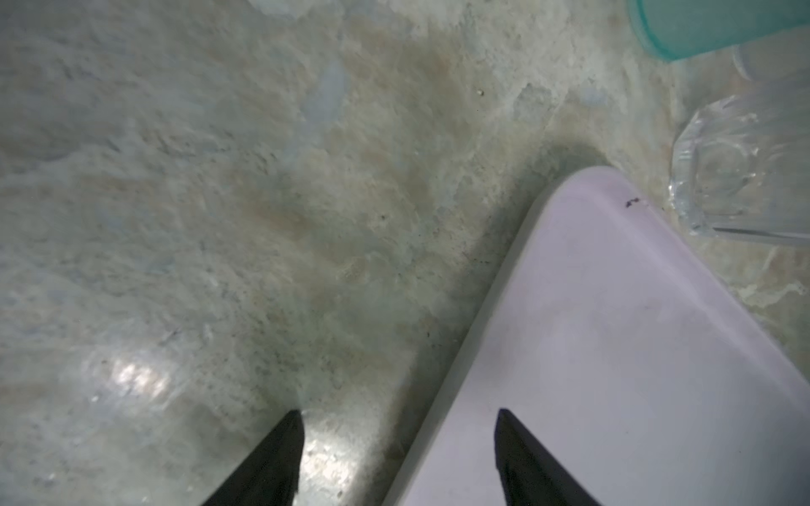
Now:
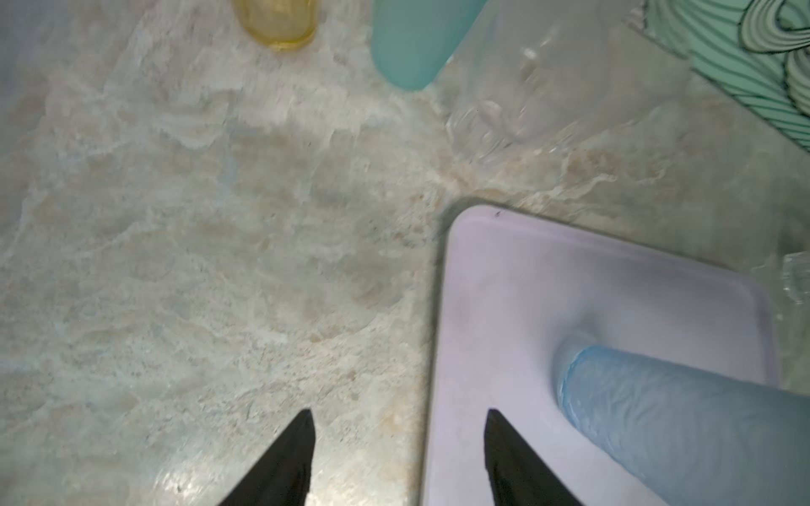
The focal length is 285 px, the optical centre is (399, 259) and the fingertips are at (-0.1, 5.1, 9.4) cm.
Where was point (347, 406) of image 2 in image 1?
out of view
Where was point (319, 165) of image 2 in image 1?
[485, 142]
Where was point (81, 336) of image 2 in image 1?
out of view
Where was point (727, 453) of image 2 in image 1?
out of view
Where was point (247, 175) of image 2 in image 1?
[359, 116]
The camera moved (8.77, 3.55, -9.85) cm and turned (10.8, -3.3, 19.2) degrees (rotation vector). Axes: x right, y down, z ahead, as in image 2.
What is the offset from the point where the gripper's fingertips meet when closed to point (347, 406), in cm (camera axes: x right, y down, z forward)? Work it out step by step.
Same point in image 1: out of view, so can't triangulate
Estimated depth: about 19.2 cm
Right of the camera: about -3.5 cm
Down from the camera: about 9.2 cm
Offset = (right, down, depth) - fingertips = (-3.5, 9.2, 19.2) - (-0.1, 5.1, 9.4) = (-3.4, 4.1, 9.8) cm
Between the fingers? no
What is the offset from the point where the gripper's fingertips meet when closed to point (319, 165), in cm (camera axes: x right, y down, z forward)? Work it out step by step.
Same point in image 1: (485, 142)
Lens distortion: small
With the camera's turn undone = (485, 142) rotated by (-10.8, 3.3, -19.2) degrees = (464, 176)
Disparity in x = 464 - 319 = 145 px
Pixels from centre = 464 - 399 = 65 px
Depth = (focal length * move right - pixels from centre * move ahead) / disparity = (285 * 8.77 - 65 * (-9.85)) / 145 = (2499.45 - (-640.25)) / 145 = 3139.7 / 145 = 21.7 cm
Right of the camera: about -6.1 cm
Down from the camera: about -6.7 cm
Offset = (right, down, depth) - fingertips = (-6.1, -6.7, 21.7) - (-0.1, 5.1, 9.4) = (-6.0, -11.8, 12.3) cm
Between the fingers? no
